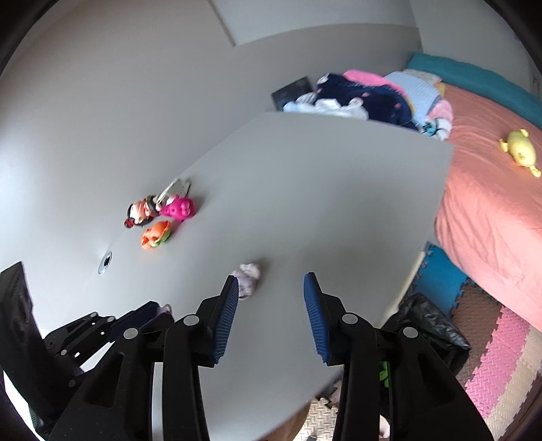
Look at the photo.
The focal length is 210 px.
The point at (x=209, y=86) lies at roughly 401 millimeters from the camera.
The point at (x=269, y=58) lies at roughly 447 millimeters from the camera.
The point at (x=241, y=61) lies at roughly 408 millimeters from the camera.
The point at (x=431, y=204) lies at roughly 184 millimeters from the camera.
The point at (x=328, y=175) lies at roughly 271 millimeters from the camera.
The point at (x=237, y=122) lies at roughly 497 millimeters from the camera.
